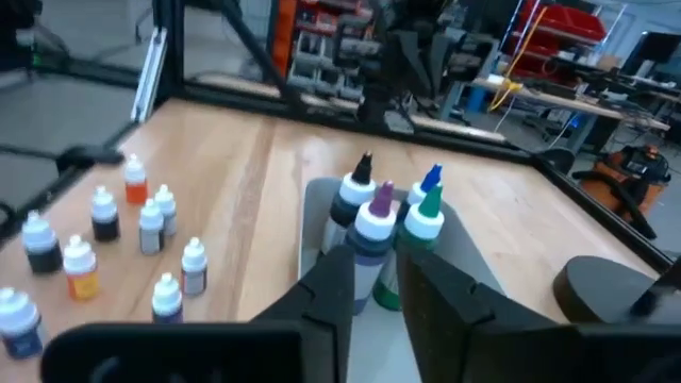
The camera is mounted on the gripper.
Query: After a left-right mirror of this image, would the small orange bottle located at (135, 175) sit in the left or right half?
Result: right
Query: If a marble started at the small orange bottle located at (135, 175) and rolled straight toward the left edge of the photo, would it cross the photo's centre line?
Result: no
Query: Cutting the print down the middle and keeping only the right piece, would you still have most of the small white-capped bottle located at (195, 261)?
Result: no
